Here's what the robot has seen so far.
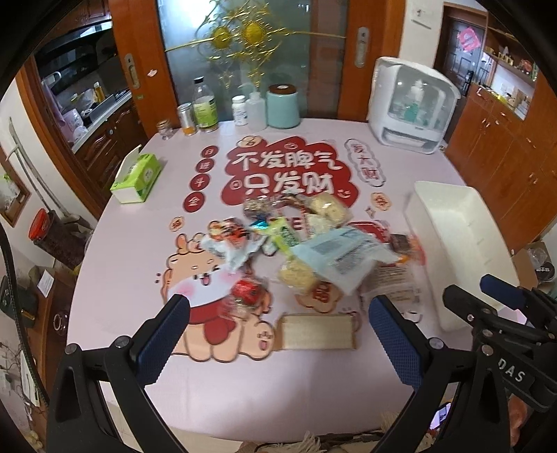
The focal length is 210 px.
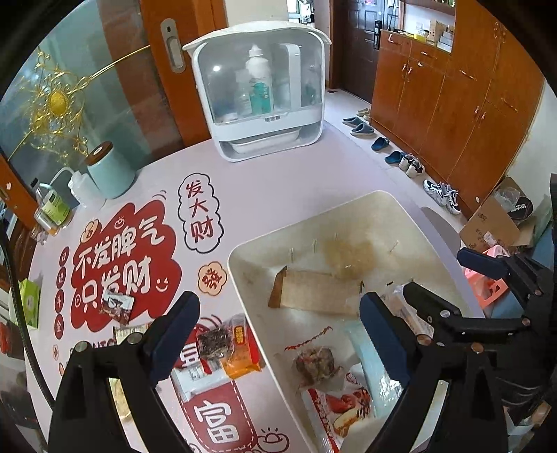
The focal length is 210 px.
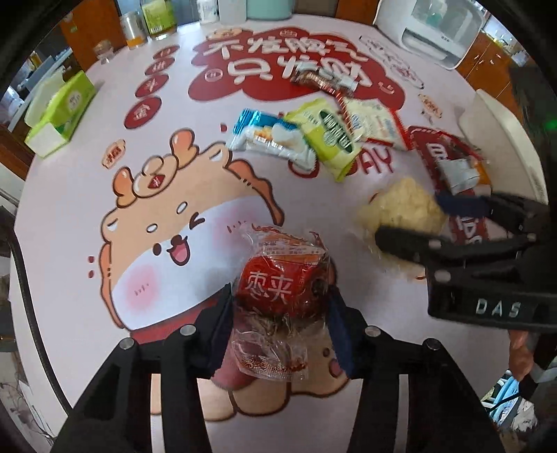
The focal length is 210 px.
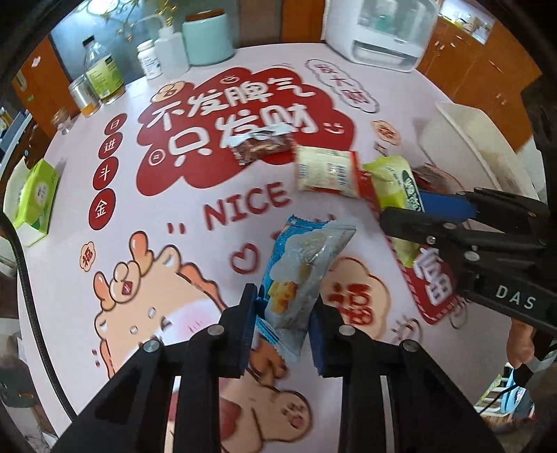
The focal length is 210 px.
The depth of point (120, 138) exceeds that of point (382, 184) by 13.6 cm.
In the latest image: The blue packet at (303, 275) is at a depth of 9.2 cm.
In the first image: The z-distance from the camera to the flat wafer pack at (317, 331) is 29.7 cm.
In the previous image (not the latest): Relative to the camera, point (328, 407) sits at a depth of 12.7 cm.
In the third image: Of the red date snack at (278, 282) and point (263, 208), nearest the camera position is the red date snack at (278, 282).
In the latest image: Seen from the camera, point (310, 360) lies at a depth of 17.0 cm.
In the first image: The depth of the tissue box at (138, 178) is 43.1 cm.
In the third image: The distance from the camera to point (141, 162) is 17.5 cm.
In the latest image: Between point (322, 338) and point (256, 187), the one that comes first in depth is point (322, 338).
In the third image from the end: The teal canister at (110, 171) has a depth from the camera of 38.8 cm.
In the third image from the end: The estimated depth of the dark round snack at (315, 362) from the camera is 21.6 cm.
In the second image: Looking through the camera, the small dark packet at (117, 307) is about 28.1 cm away.
